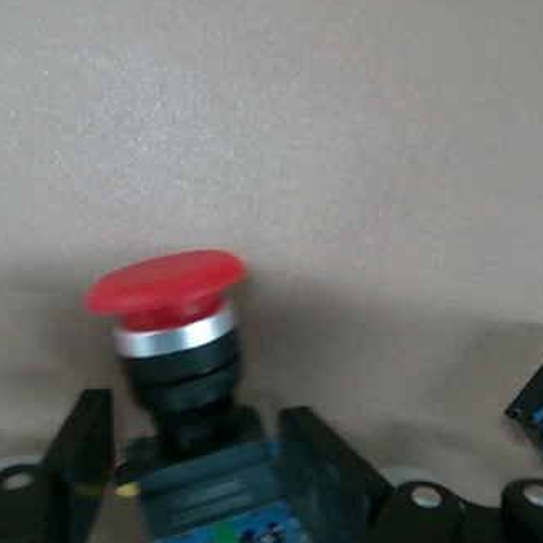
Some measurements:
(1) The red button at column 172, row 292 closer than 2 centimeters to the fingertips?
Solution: no
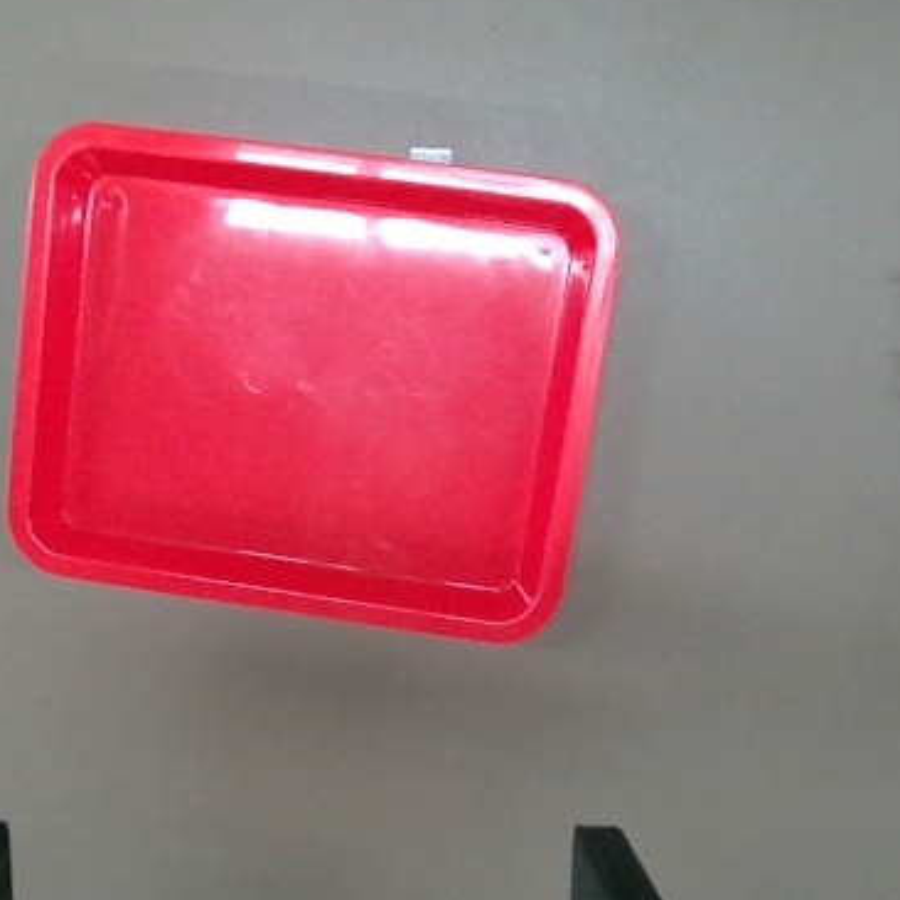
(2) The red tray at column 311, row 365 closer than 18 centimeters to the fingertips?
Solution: no
